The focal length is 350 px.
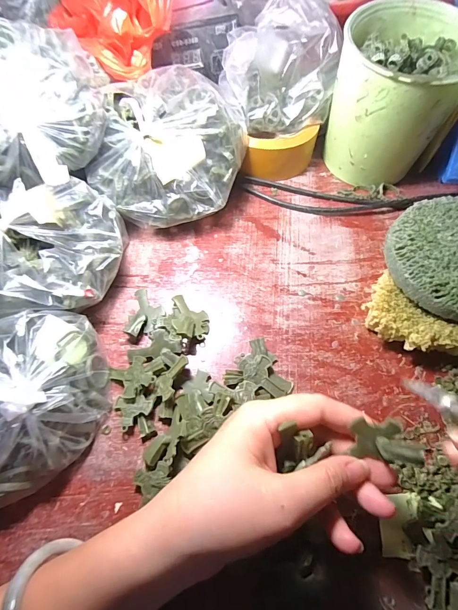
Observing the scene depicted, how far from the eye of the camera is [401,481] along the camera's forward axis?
24.7cm

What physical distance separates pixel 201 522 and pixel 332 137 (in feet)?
1.154

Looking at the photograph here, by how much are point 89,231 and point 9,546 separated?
0.231 m

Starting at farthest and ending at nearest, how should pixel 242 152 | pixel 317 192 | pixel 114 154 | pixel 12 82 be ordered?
pixel 317 192
pixel 242 152
pixel 114 154
pixel 12 82

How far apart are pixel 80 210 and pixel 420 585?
360 millimetres

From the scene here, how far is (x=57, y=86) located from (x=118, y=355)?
0.671 ft

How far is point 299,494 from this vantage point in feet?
0.557

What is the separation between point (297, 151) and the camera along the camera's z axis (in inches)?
13.96

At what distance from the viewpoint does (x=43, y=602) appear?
0.545 feet

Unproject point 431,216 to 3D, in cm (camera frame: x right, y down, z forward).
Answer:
(16.0, -7.0, 27.4)

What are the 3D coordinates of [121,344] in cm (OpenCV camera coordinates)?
(-9.2, 3.4, 29.5)

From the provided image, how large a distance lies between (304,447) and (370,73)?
0.280 meters

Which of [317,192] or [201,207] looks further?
[317,192]

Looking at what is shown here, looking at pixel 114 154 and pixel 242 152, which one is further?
pixel 242 152

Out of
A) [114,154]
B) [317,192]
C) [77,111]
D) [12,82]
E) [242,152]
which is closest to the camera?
[12,82]

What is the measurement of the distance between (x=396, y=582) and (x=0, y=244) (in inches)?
13.91

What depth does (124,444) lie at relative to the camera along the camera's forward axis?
260 millimetres

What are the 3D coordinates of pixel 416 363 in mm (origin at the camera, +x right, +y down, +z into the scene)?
(155, 49, 286)

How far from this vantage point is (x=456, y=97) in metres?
0.280

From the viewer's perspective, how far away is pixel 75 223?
0.277 m

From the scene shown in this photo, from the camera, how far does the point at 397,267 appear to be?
26.7 cm

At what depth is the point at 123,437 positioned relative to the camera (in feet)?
0.859
